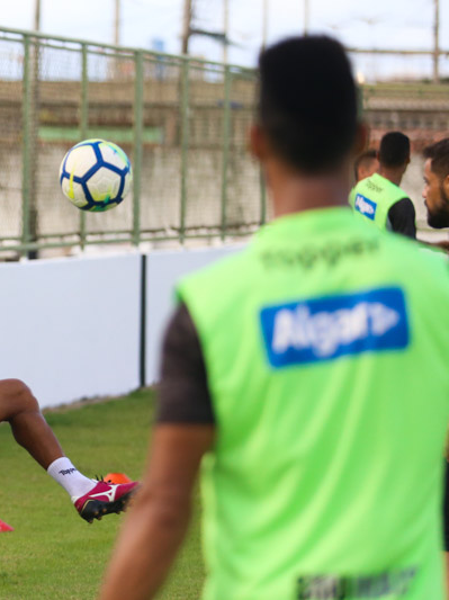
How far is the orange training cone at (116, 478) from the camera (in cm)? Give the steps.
Edges: (102, 478), (131, 478)
Real span ≈ 13.1 cm
Span in pixels = 131 − 102 = 29 px
Focal length ≈ 2500 px
Depth = focal length × real span ÷ span in pixels = 2500 × 13.1 ÷ 29 = 1129.3 cm
